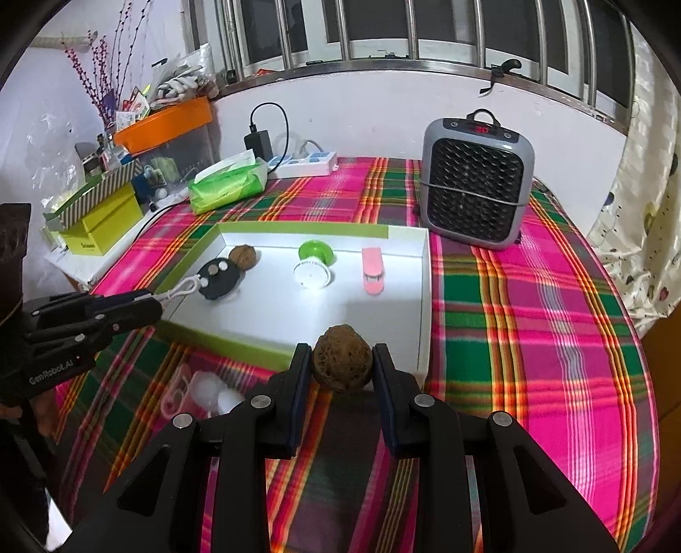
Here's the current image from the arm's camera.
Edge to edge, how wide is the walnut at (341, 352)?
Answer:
Around 2.5 centimetres.
